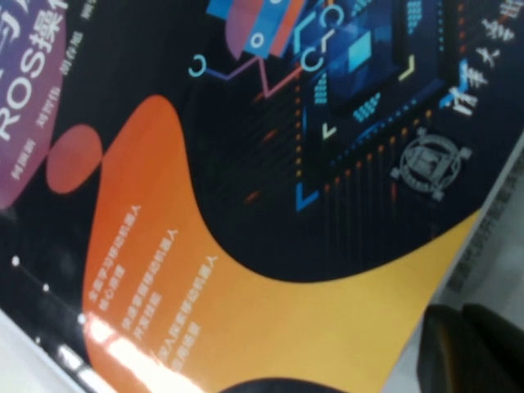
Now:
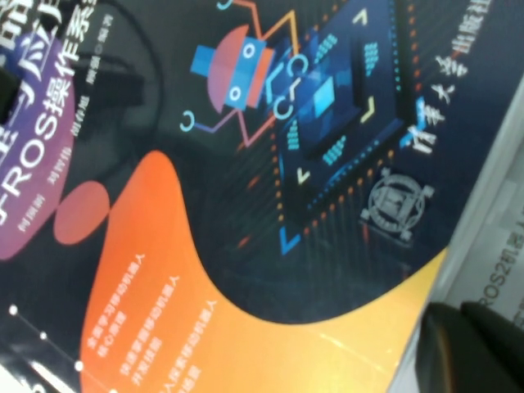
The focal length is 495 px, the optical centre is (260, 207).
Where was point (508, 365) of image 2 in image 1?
on the gripper
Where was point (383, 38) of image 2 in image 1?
out of view
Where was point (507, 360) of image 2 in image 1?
on the gripper
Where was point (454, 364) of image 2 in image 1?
on the gripper
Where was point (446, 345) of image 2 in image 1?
on the gripper
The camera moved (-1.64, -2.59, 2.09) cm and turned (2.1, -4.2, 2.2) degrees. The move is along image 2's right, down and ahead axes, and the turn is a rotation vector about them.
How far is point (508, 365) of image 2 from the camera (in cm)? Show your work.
Match in image 1: it moves with the camera, so can't triangulate
Estimated depth ≈ 8.9 cm
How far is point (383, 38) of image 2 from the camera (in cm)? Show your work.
Match in image 1: out of view, so can't triangulate
Estimated depth ≈ 14.3 cm
